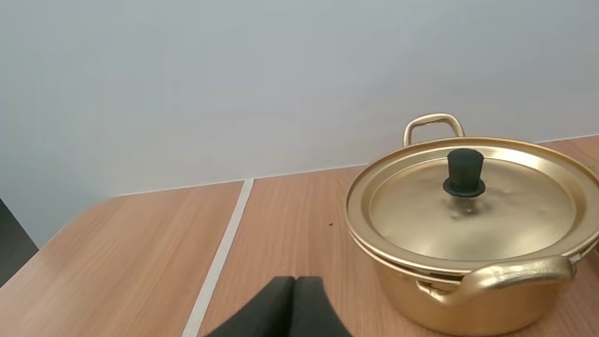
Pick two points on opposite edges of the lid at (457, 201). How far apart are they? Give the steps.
Physical size ≈ 16.7 cm
Opposite edges: (363, 170), (590, 245)
Size in pixels = √((590 − 363)² + (245 − 170)²) = 239 px
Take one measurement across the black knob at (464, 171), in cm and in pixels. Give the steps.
Physical size ≈ 3.1 cm
Opposite edges: (464, 149), (464, 197)
Size in pixels = 197 − 149 = 48 px
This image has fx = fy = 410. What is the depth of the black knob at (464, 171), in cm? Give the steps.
Depth = focal length × physical size / size in pixels = 410 × 3.1 / 48 = 26.5 cm
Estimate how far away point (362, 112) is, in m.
0.463
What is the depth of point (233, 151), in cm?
49.0
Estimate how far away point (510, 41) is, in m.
0.418
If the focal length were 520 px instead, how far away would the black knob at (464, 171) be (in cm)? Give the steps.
Depth = focal length × physical size / size in pixels = 520 × 3.1 / 48 = 33.6 cm
